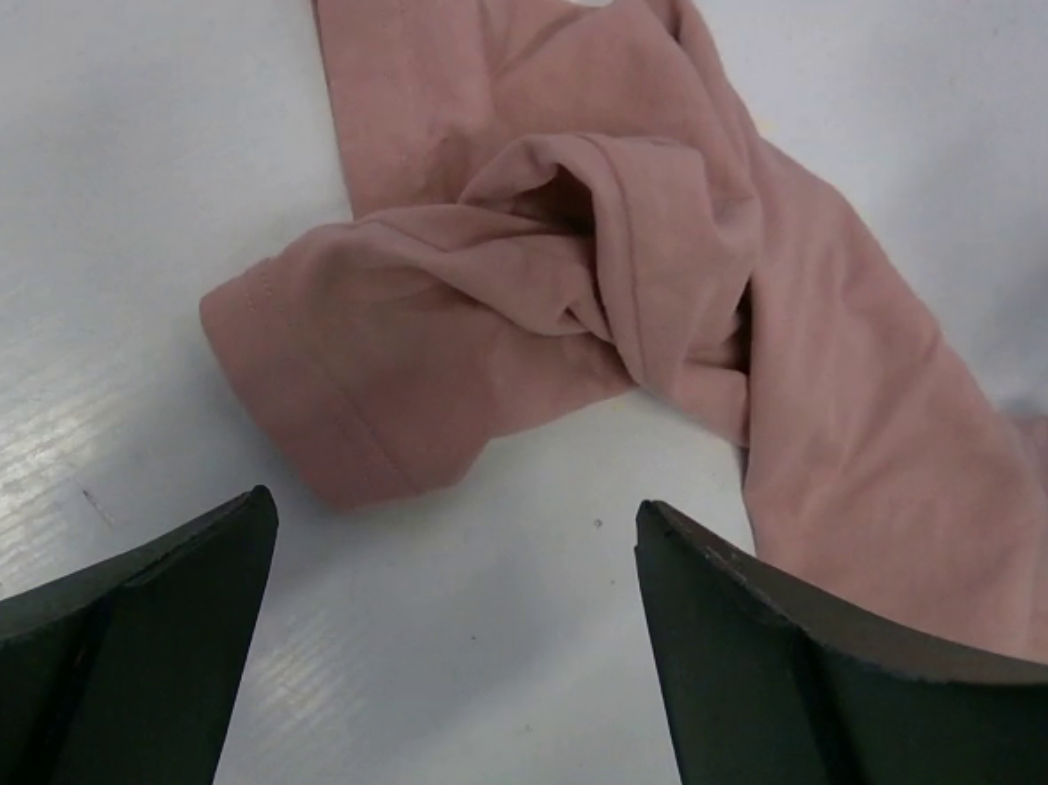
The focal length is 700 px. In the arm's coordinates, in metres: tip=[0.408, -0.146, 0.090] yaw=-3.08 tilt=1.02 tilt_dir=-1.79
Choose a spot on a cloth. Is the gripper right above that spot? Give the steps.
Cloth: pixel (592, 288)
Going straight down, the gripper lands at: (377, 505)
Error right in the picture ≈ 0.052 m
Error up in the picture ≈ 0.061 m
Picture right, in the arm's axes = (cos(yaw), sin(yaw)) = (cos(-3.08), sin(-3.08)) = (-0.998, -0.062)
Picture up, in the arm's axes = (-sin(yaw), cos(yaw)) = (0.062, -0.998)
Move = error right × picture right + error up × picture up = 0.052 × (-0.998, -0.062) + 0.061 × (0.062, -0.998) = (-0.048, -0.064) m
Target = tip + move = (0.408, -0.146) + (-0.048, -0.064) = (0.360, -0.210) m
Length of the move = √((-0.048)² + (-0.064)²) = 0.080 m
Lined up (within 0.02 m)? 0.080 ≥ 0.02, so no
